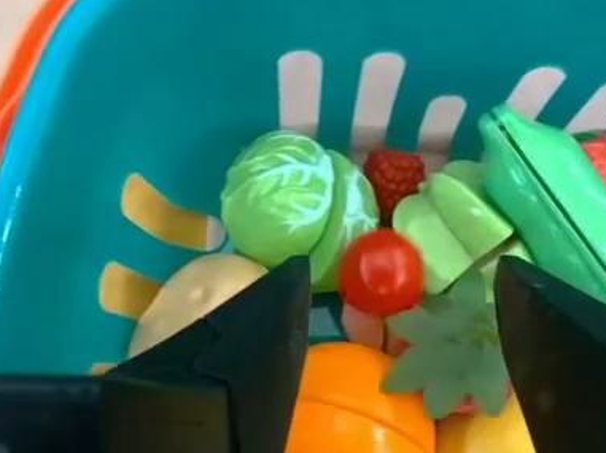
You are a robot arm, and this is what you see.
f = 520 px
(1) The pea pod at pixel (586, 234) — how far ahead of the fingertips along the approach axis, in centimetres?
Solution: 3.9 centimetres.
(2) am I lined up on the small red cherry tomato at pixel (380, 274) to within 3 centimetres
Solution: Yes.
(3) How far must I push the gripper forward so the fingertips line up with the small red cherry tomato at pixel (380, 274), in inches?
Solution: 1.3 inches.
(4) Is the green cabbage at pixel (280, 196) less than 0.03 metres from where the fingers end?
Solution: No.
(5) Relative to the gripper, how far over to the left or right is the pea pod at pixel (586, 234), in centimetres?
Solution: 5.8 centimetres right.
